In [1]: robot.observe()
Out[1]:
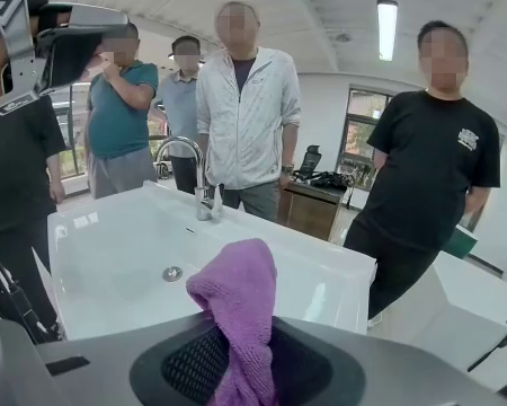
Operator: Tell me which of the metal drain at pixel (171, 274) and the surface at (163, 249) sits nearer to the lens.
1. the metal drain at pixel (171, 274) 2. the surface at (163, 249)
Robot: 1
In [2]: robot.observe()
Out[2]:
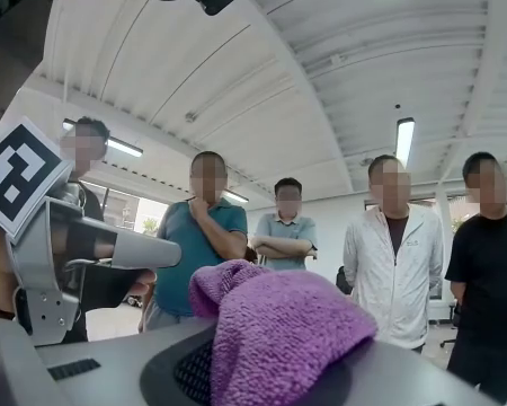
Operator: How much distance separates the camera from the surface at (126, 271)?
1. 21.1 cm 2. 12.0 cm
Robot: 2
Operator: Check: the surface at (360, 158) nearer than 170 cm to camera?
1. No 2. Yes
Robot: 1
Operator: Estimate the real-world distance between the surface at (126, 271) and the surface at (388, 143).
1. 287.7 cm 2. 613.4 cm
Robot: 1
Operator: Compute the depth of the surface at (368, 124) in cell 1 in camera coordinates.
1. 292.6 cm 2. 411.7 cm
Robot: 1
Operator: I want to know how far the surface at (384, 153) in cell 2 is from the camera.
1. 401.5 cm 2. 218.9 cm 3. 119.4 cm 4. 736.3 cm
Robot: 2
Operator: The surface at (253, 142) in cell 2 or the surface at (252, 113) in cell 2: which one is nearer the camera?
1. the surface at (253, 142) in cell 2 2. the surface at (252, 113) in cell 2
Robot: 2
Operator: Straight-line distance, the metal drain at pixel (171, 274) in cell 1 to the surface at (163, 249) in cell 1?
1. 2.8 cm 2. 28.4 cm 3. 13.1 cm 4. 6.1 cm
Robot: 3
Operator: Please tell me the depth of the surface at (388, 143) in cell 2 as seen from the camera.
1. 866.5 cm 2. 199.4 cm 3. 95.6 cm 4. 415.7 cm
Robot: 2
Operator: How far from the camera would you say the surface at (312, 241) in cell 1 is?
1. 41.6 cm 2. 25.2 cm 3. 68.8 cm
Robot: 1
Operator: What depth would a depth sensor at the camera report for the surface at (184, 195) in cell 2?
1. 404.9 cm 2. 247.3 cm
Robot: 1
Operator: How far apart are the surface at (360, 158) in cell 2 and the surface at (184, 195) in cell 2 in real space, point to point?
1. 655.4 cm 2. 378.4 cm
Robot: 2
